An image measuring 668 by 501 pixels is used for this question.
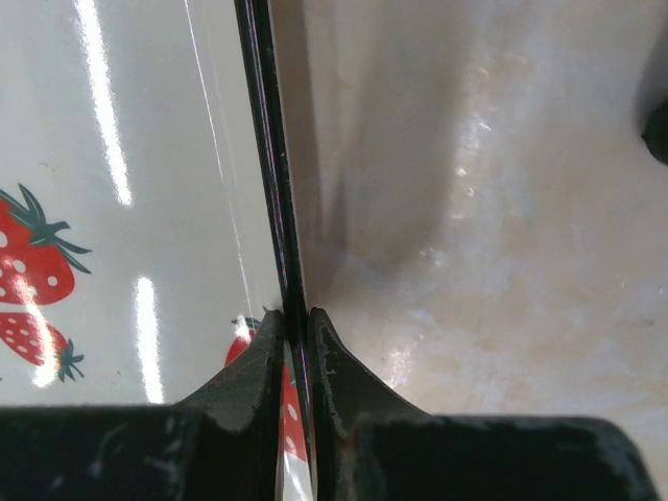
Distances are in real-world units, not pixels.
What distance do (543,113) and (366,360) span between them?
100 mm

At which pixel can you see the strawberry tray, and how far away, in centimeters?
(78, 157), 13.4 centimeters

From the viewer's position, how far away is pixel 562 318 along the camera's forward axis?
14.6 cm

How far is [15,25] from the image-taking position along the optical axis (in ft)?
0.38

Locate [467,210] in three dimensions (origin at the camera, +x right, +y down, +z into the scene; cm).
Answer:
(3.8, -1.1, 13.0)

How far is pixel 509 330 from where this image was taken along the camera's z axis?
0.495 feet

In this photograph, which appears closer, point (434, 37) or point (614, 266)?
point (434, 37)

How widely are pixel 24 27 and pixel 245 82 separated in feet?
0.20

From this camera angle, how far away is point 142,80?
0.393ft

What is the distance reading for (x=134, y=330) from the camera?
17.2 cm

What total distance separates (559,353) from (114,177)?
155 millimetres

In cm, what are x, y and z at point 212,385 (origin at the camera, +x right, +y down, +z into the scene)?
(-2.3, 2.5, 8.2)

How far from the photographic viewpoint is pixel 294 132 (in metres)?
0.12

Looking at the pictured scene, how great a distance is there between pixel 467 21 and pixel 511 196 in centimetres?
4.7

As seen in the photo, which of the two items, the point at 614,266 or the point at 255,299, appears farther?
the point at 255,299

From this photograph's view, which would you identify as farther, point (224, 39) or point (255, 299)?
point (255, 299)

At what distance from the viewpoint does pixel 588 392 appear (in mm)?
160

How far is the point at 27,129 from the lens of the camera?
0.432ft
